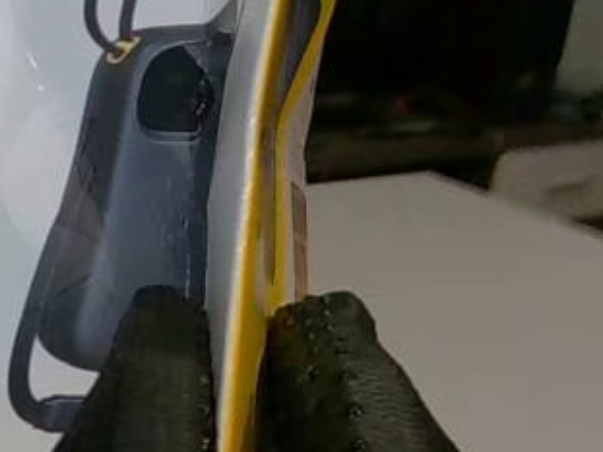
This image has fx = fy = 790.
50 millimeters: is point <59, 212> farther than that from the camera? Yes.
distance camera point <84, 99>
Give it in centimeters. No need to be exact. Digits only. 12
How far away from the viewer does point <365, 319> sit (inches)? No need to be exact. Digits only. 3
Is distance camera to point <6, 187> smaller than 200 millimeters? Yes.
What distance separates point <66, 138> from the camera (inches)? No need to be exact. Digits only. 5
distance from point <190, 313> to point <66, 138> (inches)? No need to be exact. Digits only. 2
